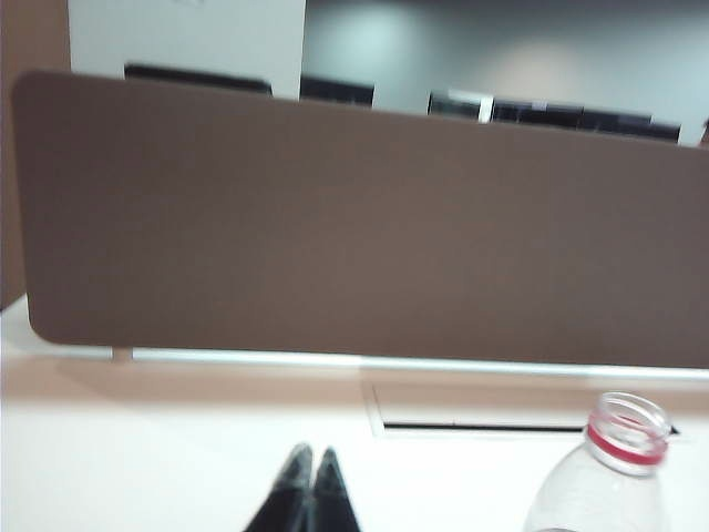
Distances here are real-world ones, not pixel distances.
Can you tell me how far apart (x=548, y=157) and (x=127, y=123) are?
48.0cm

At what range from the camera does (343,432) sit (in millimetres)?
558

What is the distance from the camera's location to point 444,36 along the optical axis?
3728 millimetres

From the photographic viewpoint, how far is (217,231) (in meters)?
0.597

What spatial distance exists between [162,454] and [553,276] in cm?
51.3

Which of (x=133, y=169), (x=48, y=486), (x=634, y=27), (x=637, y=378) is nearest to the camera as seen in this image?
(x=48, y=486)

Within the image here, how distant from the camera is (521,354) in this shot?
718 millimetres

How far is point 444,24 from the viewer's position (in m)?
3.703

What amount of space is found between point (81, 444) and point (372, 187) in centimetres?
40.6

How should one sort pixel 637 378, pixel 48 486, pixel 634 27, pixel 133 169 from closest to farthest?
pixel 48 486 < pixel 133 169 < pixel 637 378 < pixel 634 27

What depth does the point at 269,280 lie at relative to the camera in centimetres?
63.0

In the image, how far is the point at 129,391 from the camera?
591 mm

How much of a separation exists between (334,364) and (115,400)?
273 mm

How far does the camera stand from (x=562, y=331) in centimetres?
70.9

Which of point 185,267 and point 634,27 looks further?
point 634,27

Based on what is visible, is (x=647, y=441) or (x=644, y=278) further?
(x=644, y=278)

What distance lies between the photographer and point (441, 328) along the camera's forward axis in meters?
0.686

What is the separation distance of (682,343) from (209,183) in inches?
27.38

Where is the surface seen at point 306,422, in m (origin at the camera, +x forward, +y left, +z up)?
(0.566, 0.065, -0.175)

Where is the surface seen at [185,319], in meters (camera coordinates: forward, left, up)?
(0.639, 0.226, -0.066)

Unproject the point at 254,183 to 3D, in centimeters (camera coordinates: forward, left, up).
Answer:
(58.0, 12.6, 9.7)

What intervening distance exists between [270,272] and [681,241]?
21.30 inches
